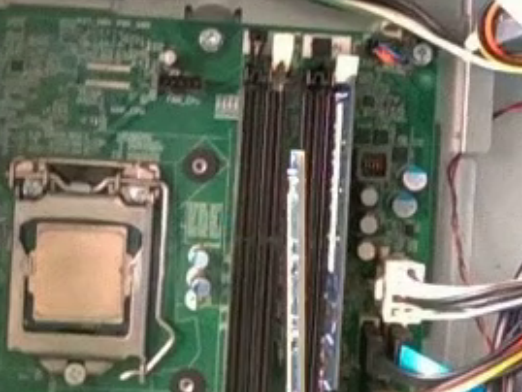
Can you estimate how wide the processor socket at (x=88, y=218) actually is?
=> 5.0 centimeters
